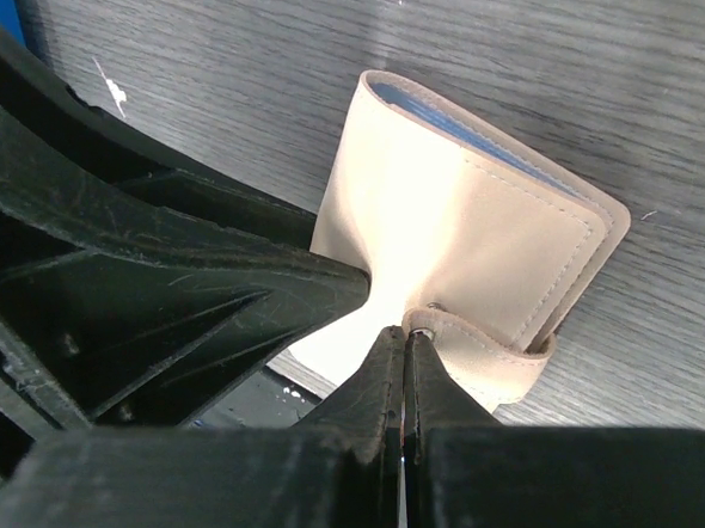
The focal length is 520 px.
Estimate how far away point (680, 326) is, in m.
0.133
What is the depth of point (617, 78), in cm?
11.6
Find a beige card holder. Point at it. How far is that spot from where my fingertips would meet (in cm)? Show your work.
Where the fingertips would meet: at (405, 343), depth: about 14.9 cm
Beige card holder: at (482, 235), depth: about 12.7 cm
Ahead = object depth - fingertip depth = 12.7 - 14.9 = -2.2 cm
Right of the fingertips: about 1.9 cm
Down from the fingertips: about -2.9 cm
Straight-line distance = sqrt(ahead^2 + right^2 + down^2) = sqrt((-2.2)^2 + 1.9^2 + (-2.9)^2) = 4.1 cm
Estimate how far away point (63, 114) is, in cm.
10.4
